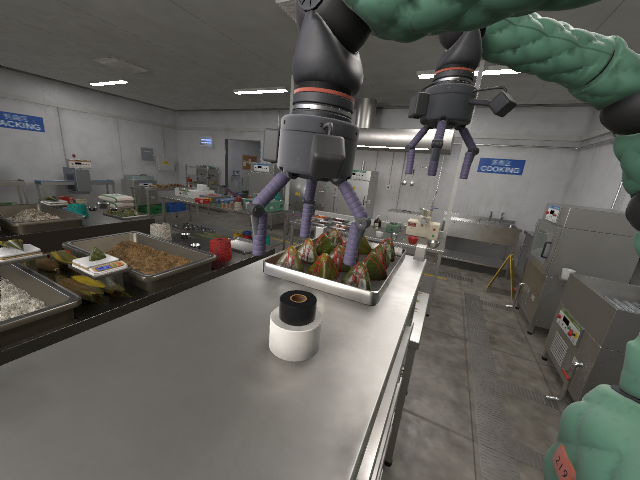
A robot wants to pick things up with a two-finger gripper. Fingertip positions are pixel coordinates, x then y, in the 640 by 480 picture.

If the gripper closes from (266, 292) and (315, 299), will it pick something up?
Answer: No

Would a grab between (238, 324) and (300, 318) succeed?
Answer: No

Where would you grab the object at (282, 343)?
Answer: [[268, 321], [326, 315]]

